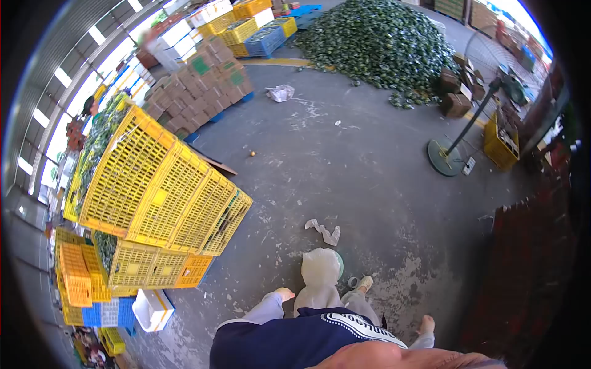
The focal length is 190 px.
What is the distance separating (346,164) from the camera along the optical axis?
1.603 metres

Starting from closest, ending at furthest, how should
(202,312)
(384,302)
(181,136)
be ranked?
1. (384,302)
2. (202,312)
3. (181,136)

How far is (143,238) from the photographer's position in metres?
0.722

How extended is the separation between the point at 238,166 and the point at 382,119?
1559mm

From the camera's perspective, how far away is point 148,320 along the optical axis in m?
1.101

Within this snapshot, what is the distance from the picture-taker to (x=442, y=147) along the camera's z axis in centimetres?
140.3

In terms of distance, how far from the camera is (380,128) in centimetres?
164.9

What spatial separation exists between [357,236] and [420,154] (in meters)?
0.962

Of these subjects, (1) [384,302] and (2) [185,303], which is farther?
(2) [185,303]

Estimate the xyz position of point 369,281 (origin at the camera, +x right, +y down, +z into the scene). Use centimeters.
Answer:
(53.9, 68.8, 119.1)

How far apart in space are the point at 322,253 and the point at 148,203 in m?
1.041

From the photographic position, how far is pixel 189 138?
2.178m

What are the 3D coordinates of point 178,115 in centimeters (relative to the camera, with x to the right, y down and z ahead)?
(-136.8, -85.0, 178.8)

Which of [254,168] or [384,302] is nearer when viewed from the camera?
[384,302]

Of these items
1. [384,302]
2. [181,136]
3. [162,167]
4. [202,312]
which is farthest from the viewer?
[181,136]

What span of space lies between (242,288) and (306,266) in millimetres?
708

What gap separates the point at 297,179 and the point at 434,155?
4.385 feet

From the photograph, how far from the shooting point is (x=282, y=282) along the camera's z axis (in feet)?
4.517

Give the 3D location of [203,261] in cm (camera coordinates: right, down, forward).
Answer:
(-75.9, 60.7, 134.4)

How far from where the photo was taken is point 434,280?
1.091m

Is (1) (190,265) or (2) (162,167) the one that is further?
(1) (190,265)

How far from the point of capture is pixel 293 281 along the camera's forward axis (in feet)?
4.520

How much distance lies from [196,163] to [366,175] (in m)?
1.278
